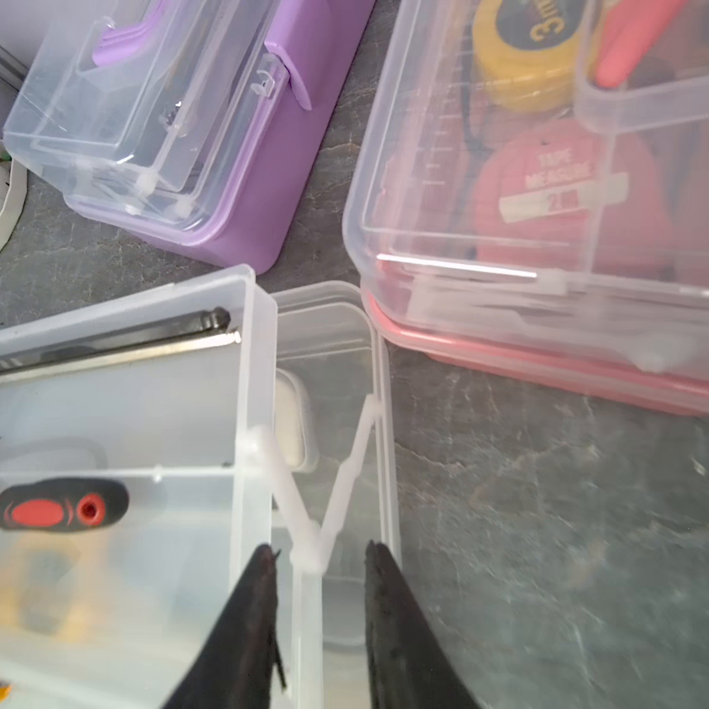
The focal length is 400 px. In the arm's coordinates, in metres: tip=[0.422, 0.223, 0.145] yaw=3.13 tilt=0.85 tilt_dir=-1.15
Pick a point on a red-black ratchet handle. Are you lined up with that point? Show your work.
Red-black ratchet handle: pixel (60, 507)
Spot straight below the gripper: (424, 521)
Gap right in the picture: about -0.105 m
Gap up in the picture: about 0.010 m
Picture right, in the arm's axes = (cos(yaw), sin(yaw)) = (cos(3.13), sin(3.13)) = (-1.000, 0.012)
Picture up, in the arm's axes = (-sin(yaw), cos(yaw)) = (-0.012, -1.000)
Move = gap right * picture right + gap up * picture up = -0.105 * (-1.000, 0.012) + 0.010 * (-0.012, -1.000) = (0.105, -0.011) m
Goal = tip + move = (0.422, 0.223) + (0.105, -0.011) = (0.527, 0.212) m
Distance to move = sqrt(0.105^2 + (-0.011)^2) = 0.106 m
Lined up (within 0.02 m)? 0.106 >= 0.02, so no
